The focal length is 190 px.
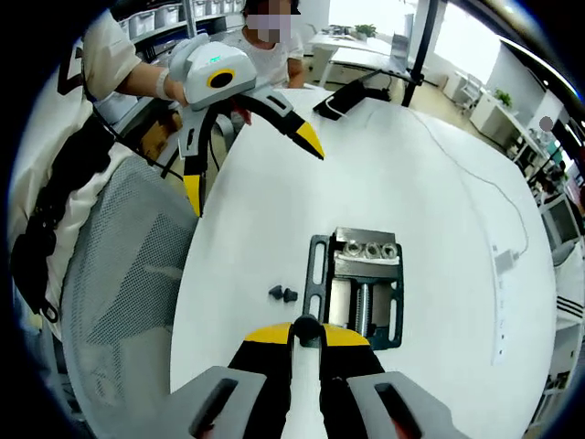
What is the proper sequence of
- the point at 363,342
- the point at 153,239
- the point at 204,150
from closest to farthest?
the point at 363,342 < the point at 204,150 < the point at 153,239

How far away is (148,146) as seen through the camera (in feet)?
3.453

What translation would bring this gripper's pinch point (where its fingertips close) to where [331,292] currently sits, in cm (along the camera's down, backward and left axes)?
(0.8, -9.1, -2.9)

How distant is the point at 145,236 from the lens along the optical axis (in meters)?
0.222

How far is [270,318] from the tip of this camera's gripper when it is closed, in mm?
119

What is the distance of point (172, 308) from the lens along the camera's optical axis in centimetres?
24.7

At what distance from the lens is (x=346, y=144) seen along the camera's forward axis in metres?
0.365

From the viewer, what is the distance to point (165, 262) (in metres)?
0.251

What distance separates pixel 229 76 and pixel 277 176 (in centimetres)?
20.1

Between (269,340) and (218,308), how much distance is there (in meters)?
0.184

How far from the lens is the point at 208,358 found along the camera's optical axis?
0.643ft

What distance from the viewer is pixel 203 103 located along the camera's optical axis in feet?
0.510

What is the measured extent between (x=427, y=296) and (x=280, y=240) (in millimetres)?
236

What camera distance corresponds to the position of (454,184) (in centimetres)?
33.7

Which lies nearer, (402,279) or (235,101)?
(235,101)

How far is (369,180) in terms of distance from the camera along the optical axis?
0.324m

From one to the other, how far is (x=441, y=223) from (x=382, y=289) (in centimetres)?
19.2

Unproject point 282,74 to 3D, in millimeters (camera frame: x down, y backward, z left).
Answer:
(-720, -671, 93)

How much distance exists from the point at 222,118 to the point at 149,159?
36.66 inches

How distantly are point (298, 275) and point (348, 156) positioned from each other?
0.800 feet

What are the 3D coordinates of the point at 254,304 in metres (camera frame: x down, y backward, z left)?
(0.093, -0.232, 0.062)

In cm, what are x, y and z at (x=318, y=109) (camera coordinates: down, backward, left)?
(-30.0, -40.8, -3.8)

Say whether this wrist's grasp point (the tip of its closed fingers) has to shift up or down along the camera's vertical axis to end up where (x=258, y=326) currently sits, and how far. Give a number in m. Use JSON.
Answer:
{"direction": "down", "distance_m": 0.058}

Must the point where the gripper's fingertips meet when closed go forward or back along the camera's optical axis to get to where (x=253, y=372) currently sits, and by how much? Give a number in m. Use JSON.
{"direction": "back", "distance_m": 0.069}

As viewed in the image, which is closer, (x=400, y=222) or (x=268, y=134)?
(x=400, y=222)

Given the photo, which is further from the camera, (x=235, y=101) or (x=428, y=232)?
(x=428, y=232)

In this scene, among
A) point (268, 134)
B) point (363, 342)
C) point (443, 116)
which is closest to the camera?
point (363, 342)
